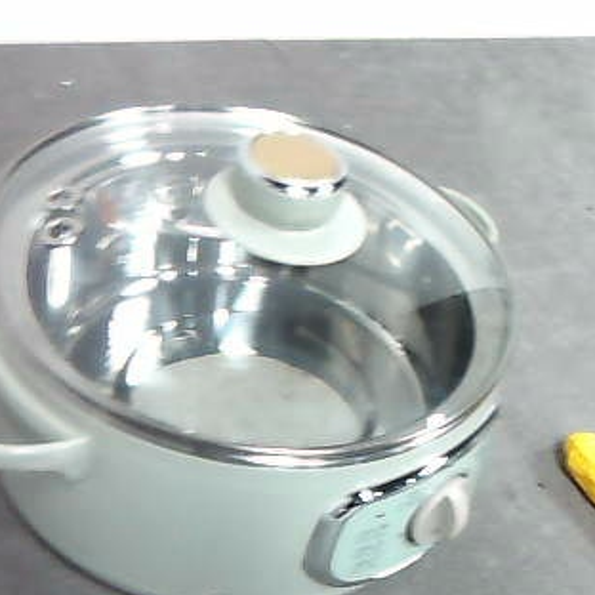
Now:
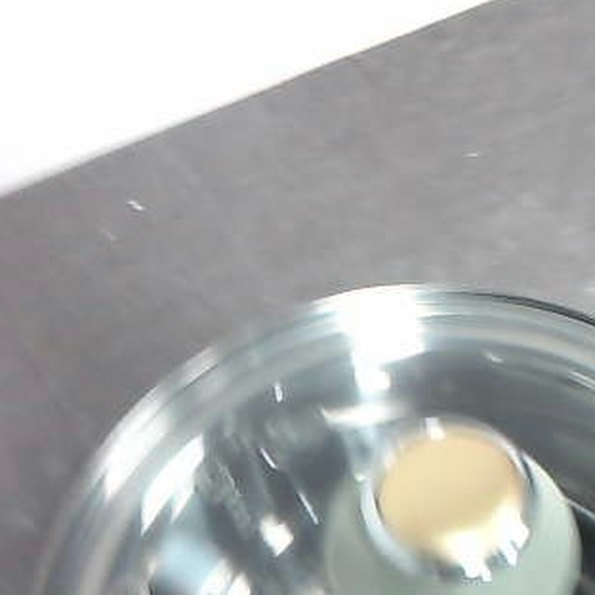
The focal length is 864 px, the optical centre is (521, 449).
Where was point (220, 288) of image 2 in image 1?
hidden
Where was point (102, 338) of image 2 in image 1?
[17, 157]
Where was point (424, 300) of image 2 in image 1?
[292, 129]
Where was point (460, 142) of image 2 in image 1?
[340, 116]
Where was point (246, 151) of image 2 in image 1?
[167, 73]
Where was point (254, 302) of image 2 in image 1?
hidden
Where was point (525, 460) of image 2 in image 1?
[340, 171]
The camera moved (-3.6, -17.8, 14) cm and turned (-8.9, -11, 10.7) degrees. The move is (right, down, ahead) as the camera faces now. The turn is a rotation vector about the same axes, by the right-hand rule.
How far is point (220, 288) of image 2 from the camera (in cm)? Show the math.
Same point in image 1: hidden, so can't triangulate
Depth by eye: about 50.9 cm
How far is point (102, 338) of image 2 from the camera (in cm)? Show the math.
Same point in image 1: (17, 157)
Lens distortion: small
With the camera's turn undone = (17, 157) rotated by (8.9, 11, -10.7) degrees = (144, 117)
Disparity in y = 117 - 338 = -221 px
Pixels from centre = 117 - 449 = -332 px
Depth = (focal length * move down - pixels from centre * move ahead) / disparity = (864 * (-17.8) - (-332) * 14) / (-221) = (-15379.2 - (-4648)) / (-221) = -10731.2 / (-221) = 48.6 cm
